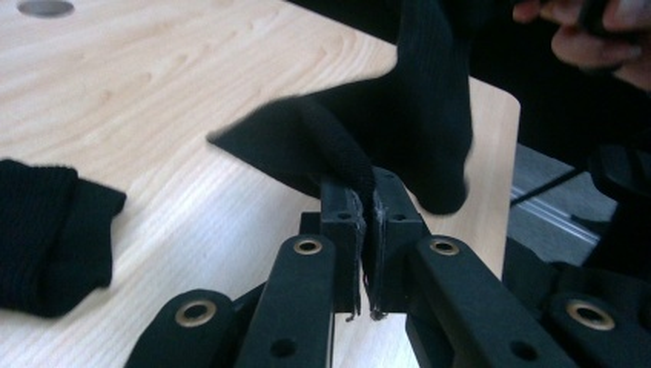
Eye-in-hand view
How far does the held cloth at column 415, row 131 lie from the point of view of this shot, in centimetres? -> 14.7
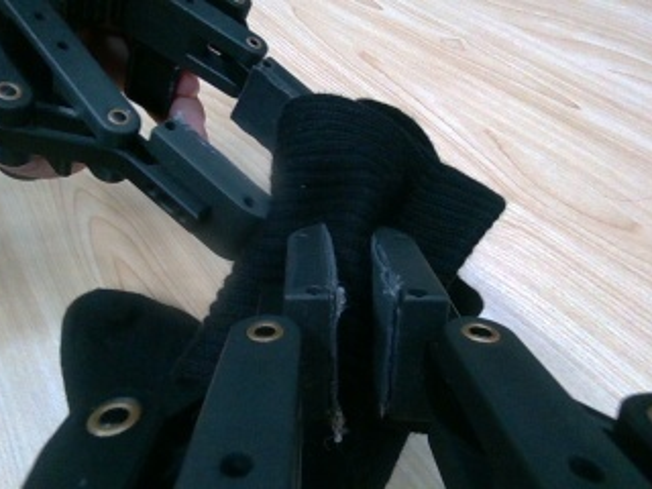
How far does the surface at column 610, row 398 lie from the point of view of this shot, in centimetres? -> 19.1
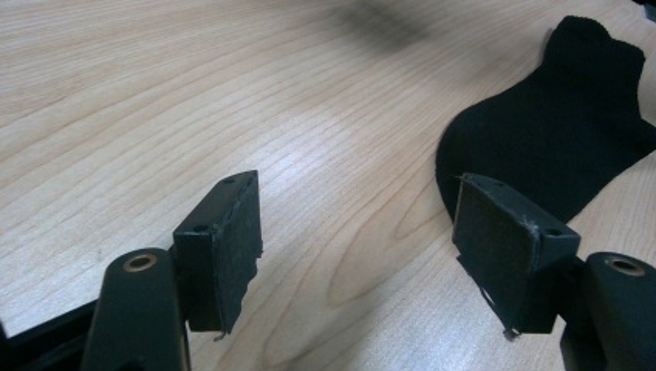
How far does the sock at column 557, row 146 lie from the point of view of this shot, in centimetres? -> 19.1
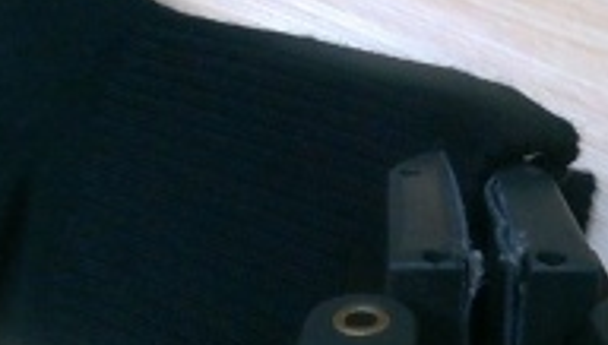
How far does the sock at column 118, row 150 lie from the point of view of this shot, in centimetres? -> 17.0
